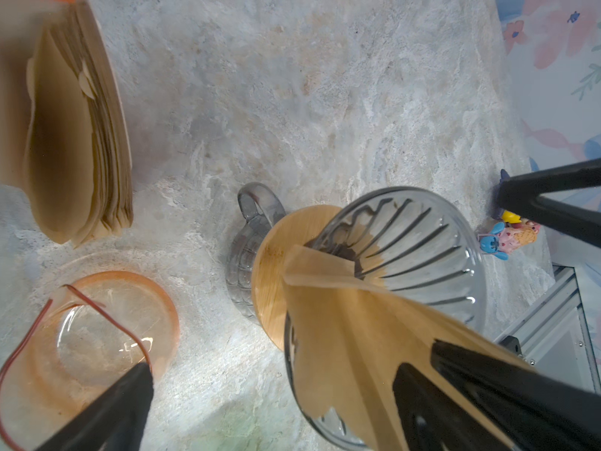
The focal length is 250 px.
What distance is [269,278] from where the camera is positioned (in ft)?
0.514

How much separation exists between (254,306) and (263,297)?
0.034ft

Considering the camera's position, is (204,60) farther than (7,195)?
Yes

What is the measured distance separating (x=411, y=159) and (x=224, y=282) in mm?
288

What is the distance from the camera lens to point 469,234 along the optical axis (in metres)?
0.134

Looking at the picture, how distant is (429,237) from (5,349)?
0.311 m

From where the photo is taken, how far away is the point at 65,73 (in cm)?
12.4

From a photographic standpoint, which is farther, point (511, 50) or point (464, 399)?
point (511, 50)

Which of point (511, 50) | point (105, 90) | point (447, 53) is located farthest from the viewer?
point (511, 50)

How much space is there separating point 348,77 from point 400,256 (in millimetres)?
249

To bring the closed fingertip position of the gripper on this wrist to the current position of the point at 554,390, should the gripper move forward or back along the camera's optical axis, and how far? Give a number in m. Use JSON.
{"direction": "back", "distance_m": 0.018}

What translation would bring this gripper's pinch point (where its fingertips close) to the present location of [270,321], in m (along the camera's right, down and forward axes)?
(-0.009, 0.004, 0.064)

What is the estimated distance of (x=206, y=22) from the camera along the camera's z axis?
0.246 m

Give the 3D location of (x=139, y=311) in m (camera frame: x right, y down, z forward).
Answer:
(-0.146, 0.072, 0.212)

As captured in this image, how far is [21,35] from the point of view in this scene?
0.371 feet

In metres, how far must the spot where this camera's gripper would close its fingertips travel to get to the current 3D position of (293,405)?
0.231

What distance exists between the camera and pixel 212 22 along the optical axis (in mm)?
248

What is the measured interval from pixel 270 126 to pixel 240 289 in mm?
164

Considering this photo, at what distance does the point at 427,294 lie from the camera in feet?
0.490

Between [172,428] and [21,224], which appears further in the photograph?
[172,428]

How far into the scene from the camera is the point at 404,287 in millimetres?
158

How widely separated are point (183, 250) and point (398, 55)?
35.6cm

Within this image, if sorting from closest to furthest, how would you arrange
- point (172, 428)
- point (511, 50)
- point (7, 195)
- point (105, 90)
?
point (105, 90) → point (7, 195) → point (172, 428) → point (511, 50)

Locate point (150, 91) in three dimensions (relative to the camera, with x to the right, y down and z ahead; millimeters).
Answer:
(-139, -115, 223)

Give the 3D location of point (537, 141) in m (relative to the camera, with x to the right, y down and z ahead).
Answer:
(0.430, -0.143, 0.512)

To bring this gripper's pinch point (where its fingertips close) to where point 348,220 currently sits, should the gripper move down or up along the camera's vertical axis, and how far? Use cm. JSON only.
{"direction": "up", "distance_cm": 5.5}

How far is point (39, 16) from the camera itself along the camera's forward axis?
11.5 cm
